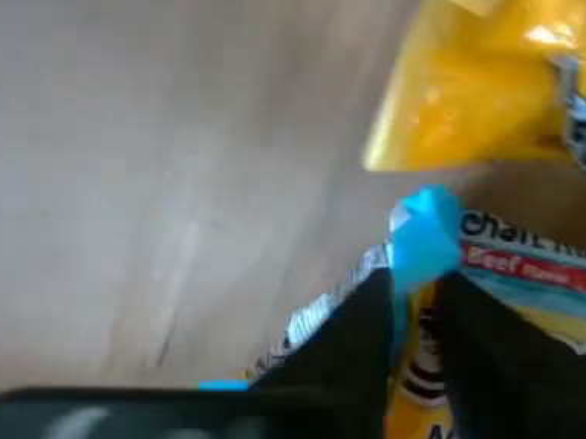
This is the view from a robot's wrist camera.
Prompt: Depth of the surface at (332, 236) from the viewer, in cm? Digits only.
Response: 12.3

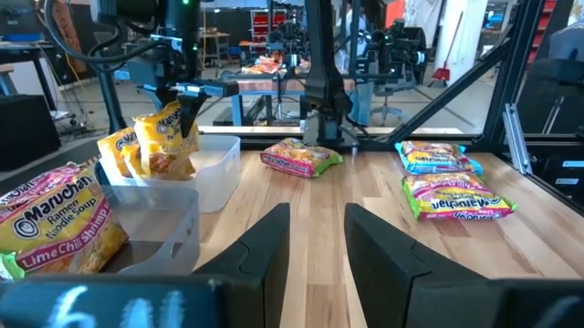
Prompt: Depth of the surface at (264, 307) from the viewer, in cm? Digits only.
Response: 5.7

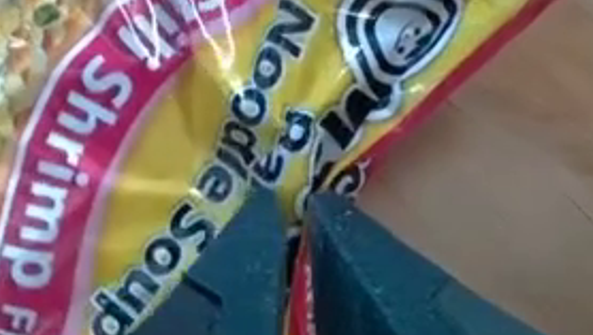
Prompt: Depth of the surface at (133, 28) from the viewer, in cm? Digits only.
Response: 11.1

